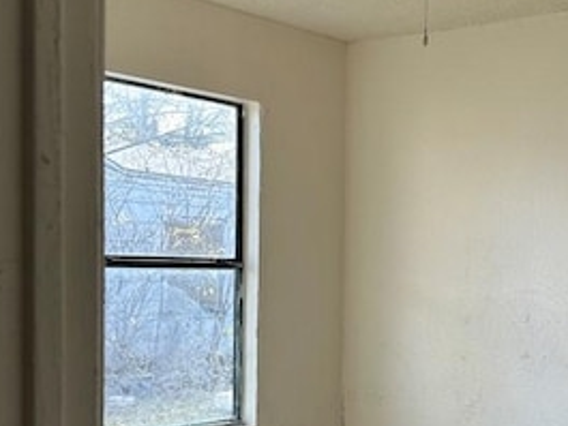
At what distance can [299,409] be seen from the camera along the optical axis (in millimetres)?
4370

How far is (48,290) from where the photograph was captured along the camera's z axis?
2.33 ft

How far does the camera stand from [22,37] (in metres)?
0.70

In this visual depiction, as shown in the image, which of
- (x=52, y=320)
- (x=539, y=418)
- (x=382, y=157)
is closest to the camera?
(x=52, y=320)

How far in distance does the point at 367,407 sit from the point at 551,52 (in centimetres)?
201

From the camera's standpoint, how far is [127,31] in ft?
12.4

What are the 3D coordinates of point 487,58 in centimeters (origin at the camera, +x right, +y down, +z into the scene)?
(96, -72, 406)

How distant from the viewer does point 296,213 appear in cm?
437

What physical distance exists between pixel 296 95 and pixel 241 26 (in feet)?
1.44

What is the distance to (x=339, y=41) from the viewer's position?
4613 millimetres

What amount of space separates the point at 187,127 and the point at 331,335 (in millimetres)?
1315

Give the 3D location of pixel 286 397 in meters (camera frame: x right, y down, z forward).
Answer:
(0.01, 0.92, 4.31)

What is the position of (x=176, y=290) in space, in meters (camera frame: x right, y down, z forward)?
(-0.46, 0.35, 3.94)

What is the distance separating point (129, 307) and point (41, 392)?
3109 millimetres

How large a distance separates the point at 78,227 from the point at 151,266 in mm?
3136

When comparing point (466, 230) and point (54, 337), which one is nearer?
point (54, 337)

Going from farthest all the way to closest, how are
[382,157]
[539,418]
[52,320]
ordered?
[382,157]
[539,418]
[52,320]

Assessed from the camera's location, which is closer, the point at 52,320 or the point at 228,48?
the point at 52,320

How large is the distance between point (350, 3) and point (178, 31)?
75 cm

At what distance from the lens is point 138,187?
3.81 m

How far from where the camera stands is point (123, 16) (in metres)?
3.75

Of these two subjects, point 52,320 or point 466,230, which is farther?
point 466,230

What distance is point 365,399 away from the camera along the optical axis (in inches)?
177
